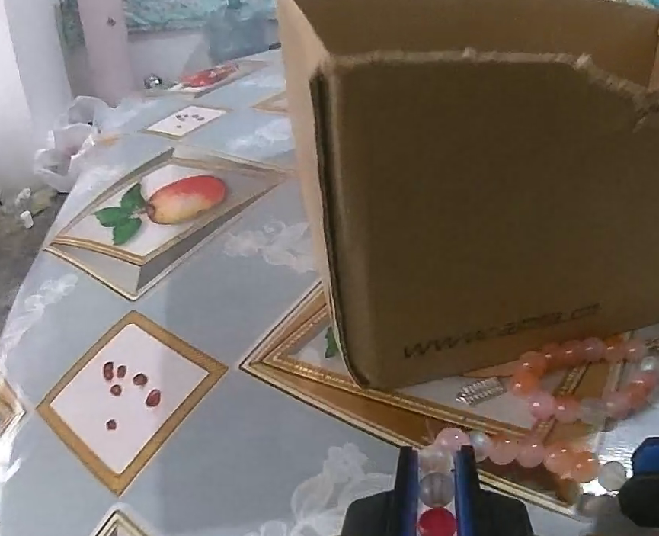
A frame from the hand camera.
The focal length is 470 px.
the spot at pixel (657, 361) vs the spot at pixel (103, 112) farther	The spot at pixel (103, 112).
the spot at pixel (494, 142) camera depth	112 millimetres.
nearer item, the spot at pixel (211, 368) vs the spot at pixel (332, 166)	The spot at pixel (332, 166).
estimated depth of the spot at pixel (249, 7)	1886 millimetres.
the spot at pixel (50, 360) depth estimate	205 millimetres.
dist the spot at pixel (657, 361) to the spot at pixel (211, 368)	190 millimetres.
